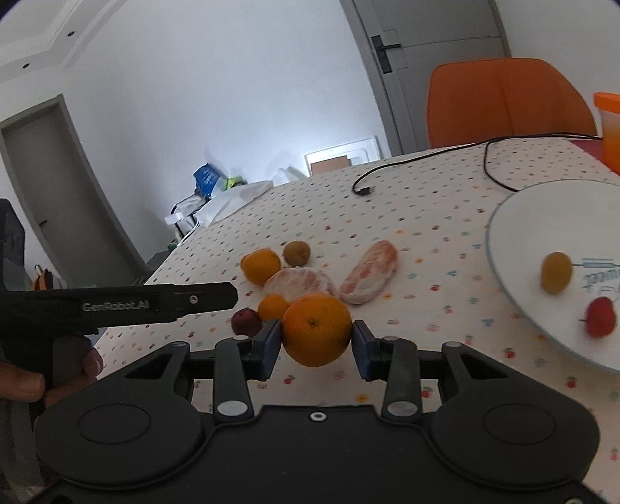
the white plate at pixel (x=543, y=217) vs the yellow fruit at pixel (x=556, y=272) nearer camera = yellow fruit
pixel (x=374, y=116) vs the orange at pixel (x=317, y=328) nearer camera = orange at pixel (x=317, y=328)
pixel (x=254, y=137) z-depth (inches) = 69.9
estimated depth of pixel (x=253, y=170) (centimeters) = 191.8
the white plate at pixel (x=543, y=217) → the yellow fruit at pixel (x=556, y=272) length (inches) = 2.9
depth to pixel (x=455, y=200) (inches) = 11.9
